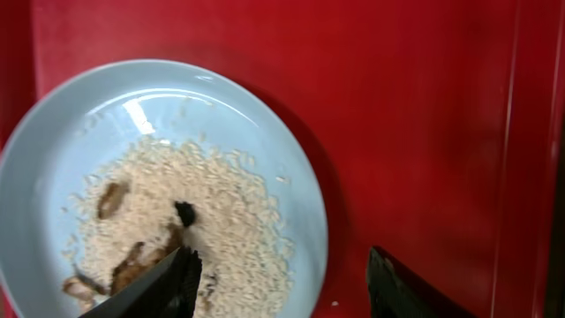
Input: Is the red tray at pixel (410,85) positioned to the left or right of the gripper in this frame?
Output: Right, I think.
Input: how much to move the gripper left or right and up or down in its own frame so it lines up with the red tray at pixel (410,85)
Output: The gripper should go 0.071 m right and 0.040 m up.
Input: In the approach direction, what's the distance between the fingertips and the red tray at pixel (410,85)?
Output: Approx. 0.088 m.
